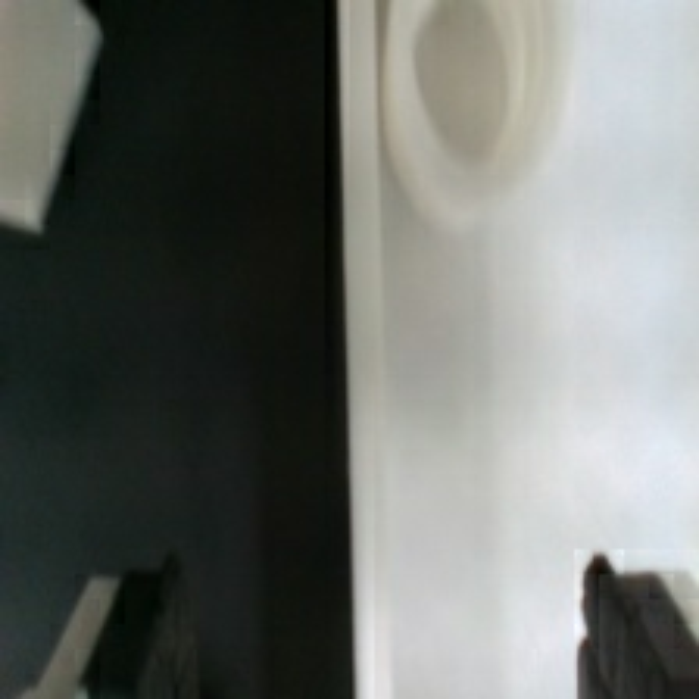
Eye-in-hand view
**Tell me the distance from the viewpoint to the spot at (x=510, y=641). (in centimetres)**
I'd say 12.1 cm.

**Camera-to-spot at (x=104, y=85) range (centimetres)?**
It's about 11.6 cm away.

**Find out if the spot at (x=613, y=497) is farther than 20 cm from the camera
True or false?**
False

**Tell me how far into the scene the spot at (x=23, y=394) sits, measured from the camera. (in centimetres)**
I'd estimate 11.7 cm.

**How far is the spot at (x=226, y=35) from where the picture was taken (centimetres)?**
Looks like 11.7 cm.

